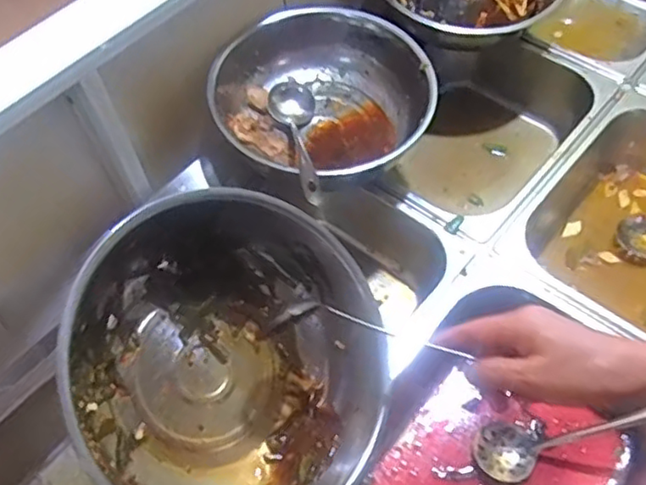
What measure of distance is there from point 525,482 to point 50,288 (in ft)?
1.868

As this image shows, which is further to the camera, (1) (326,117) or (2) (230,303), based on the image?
(1) (326,117)

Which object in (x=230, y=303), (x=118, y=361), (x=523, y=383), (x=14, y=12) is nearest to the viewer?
(x=523, y=383)

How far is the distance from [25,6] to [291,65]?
2073mm

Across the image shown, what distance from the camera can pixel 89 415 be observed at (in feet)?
1.497

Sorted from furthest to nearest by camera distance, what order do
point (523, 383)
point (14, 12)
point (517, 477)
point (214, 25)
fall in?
point (14, 12) → point (214, 25) → point (517, 477) → point (523, 383)

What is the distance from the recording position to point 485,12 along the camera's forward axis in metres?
0.902

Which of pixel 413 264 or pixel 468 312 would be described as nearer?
pixel 468 312

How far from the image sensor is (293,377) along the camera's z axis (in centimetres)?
56.8

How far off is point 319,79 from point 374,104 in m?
0.082

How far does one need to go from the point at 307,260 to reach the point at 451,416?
25.9cm

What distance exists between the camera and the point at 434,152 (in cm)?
88.0

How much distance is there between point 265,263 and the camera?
0.570m

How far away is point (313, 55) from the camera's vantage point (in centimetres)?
81.2

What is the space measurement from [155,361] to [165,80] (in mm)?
350

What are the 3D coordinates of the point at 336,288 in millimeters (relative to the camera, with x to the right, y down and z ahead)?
(12, 41, 564)

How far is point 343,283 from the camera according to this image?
1.827 ft

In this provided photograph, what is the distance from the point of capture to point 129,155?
698mm

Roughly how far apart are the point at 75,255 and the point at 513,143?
1.977 feet

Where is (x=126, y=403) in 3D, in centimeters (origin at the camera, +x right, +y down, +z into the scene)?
(-15.1, 12.4, 48.7)

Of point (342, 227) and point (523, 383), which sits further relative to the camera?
point (342, 227)

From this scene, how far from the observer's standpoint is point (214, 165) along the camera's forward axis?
0.805 m

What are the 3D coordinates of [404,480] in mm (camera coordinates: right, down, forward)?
(85, 246, 654)
